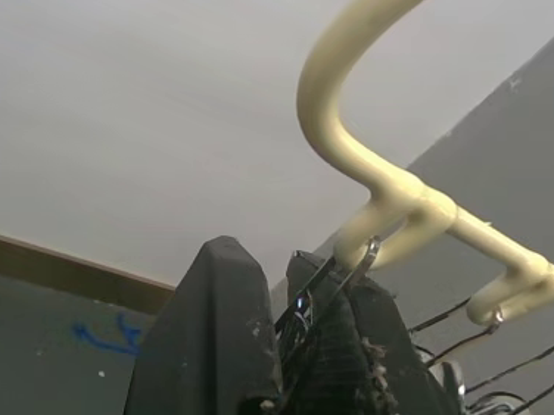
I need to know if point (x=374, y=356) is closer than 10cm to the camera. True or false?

True.

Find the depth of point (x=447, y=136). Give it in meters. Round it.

About 1.04m.

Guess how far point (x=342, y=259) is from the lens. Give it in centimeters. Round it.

About 9cm.

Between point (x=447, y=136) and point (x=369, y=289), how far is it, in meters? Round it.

About 1.01m.

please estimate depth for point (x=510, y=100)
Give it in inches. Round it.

About 38in.

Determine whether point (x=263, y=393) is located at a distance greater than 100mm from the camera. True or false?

False.

